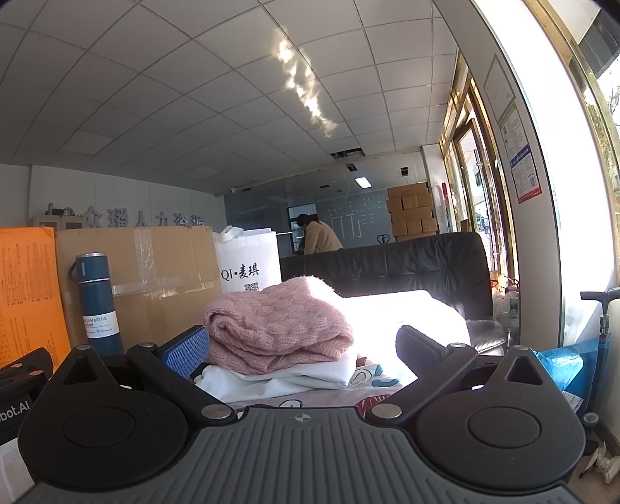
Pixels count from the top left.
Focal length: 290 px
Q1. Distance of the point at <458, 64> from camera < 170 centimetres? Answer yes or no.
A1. no

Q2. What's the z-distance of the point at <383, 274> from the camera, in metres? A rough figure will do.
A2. 1.76 metres

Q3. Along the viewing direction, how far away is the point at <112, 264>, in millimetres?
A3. 494 millimetres

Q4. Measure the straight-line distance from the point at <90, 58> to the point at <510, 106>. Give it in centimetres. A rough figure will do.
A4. 275 centimetres

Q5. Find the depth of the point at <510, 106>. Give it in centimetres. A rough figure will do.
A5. 84 centimetres

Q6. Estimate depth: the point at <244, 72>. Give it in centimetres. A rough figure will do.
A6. 226 centimetres

